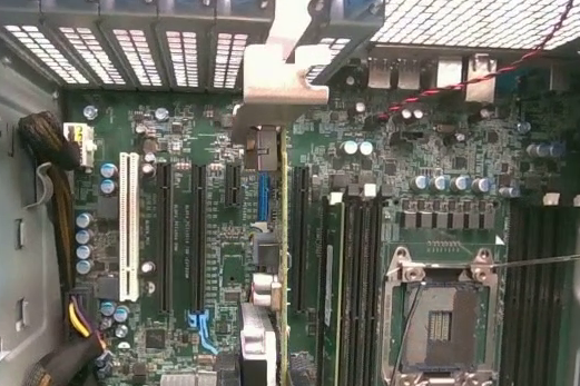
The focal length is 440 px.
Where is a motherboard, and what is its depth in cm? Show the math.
Pixel: (411, 196)
Opposite edges: (77, 223), (529, 258)
Apparent size = √((529 − 77)² + (258 − 223)²) = 453 px
True size ≈ 28.6 cm
Distance = focal length × true size ÷ apparent size = 440 × 28.6 ÷ 453 = 27.8 cm
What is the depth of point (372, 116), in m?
0.262
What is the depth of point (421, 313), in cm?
27.9
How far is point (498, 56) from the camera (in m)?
0.243
